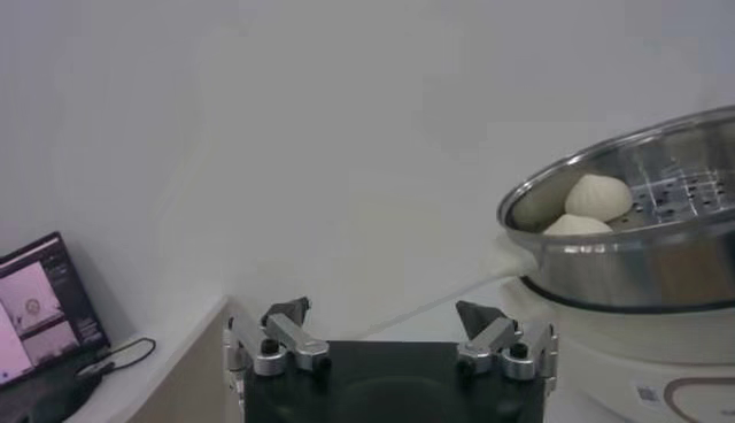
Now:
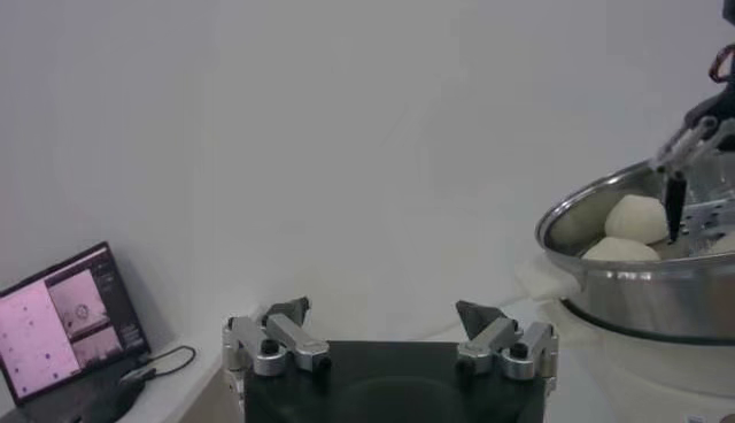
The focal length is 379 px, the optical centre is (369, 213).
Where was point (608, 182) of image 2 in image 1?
[568, 162]
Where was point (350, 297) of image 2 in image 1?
[319, 283]
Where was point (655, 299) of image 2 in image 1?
[607, 271]
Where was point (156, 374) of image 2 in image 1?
[114, 367]
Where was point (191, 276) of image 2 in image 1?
[152, 266]
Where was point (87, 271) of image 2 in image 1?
[37, 264]
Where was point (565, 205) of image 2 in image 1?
[527, 185]
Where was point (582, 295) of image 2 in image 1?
[540, 272]
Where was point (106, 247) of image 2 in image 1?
[58, 238]
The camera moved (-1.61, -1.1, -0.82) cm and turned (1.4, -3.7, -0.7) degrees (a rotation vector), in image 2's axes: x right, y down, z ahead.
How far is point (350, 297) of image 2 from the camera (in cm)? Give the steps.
Same point in image 1: (319, 283)
Lens distortion: small
Without the rotation = (319, 283) rotated by (-1.4, 3.7, 0.7) degrees = (343, 292)
Shift in x = 343 - 350 = -7 px, too small to triangulate
Depth: about 77.8 cm
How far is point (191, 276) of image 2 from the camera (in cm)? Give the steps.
Same point in image 1: (152, 266)
Lens distortion: small
Without the rotation = (152, 266) rotated by (-1.4, 3.7, 0.7) degrees = (182, 271)
Shift in x = 182 - 191 = -9 px, too small to triangulate
Depth: about 79.9 cm
